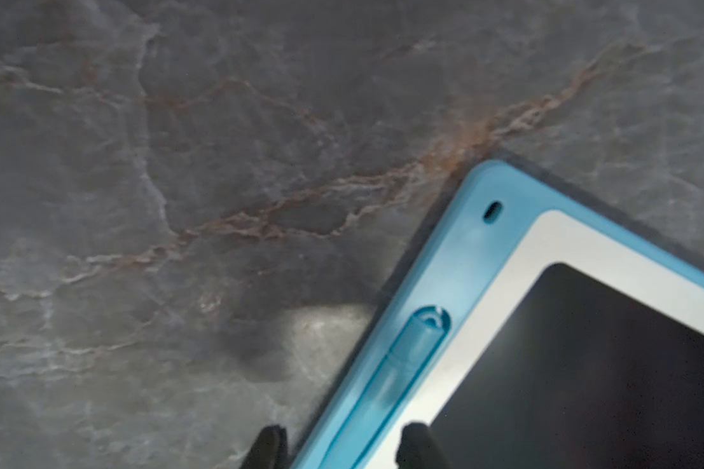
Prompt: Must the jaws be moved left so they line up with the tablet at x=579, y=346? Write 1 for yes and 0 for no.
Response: 0

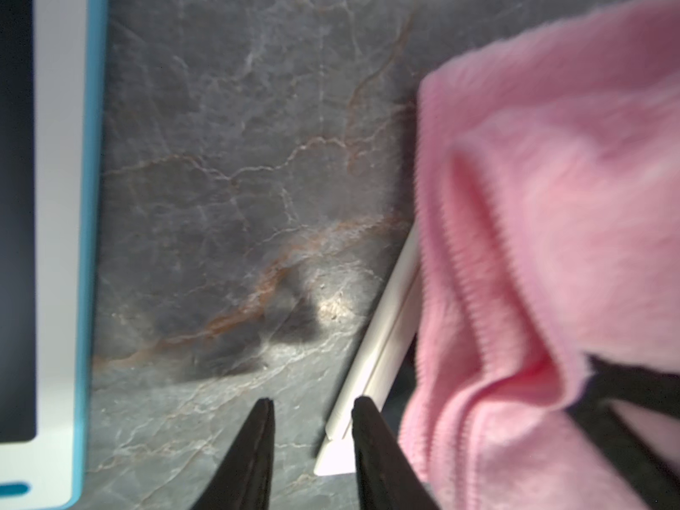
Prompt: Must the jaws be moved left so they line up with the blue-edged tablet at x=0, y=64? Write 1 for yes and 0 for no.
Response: 1

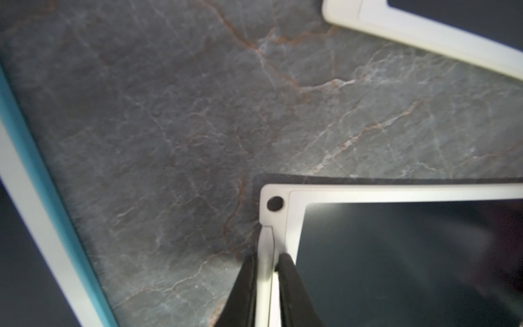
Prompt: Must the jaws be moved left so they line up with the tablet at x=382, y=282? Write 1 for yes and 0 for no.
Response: 0

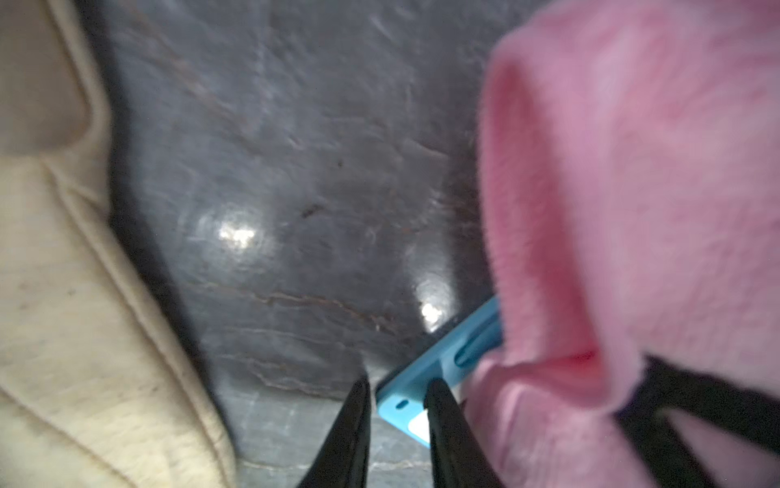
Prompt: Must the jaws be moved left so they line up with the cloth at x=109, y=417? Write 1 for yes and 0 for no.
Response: 1

